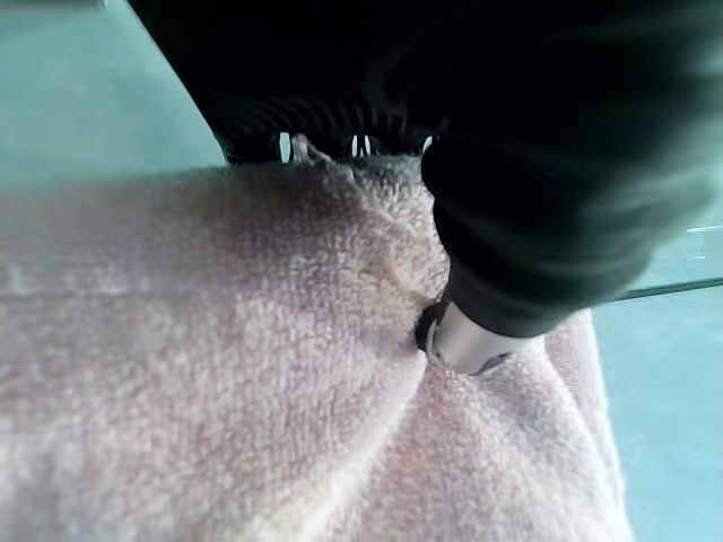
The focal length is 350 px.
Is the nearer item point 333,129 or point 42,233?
point 333,129

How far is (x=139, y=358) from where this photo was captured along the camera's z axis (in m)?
0.137

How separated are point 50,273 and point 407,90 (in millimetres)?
166

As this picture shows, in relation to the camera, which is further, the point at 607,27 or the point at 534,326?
the point at 534,326

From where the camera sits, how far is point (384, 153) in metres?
0.113

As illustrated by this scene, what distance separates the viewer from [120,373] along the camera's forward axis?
5.37 inches

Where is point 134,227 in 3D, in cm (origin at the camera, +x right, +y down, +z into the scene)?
(-9.6, -2.6, 14.5)

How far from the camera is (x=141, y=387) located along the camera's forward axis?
0.133 m

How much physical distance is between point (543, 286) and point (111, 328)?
0.157 m

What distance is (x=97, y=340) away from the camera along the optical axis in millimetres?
142

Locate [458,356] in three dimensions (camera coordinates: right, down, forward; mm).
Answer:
(27, 20, 107)

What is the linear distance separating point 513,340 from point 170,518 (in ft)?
0.412

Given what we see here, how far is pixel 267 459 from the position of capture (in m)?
0.124

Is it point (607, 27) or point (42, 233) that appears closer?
point (607, 27)

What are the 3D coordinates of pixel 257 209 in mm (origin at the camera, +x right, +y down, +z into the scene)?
(-43, -32, 136)

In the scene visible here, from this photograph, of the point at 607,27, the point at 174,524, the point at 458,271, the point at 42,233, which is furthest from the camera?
the point at 42,233

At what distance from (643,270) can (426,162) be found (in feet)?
0.149

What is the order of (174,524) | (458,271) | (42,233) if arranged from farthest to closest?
(42,233) > (174,524) > (458,271)

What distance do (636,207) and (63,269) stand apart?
0.628 feet

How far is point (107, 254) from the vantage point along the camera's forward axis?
146 millimetres

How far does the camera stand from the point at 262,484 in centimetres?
12.2

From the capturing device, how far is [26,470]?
0.125 metres
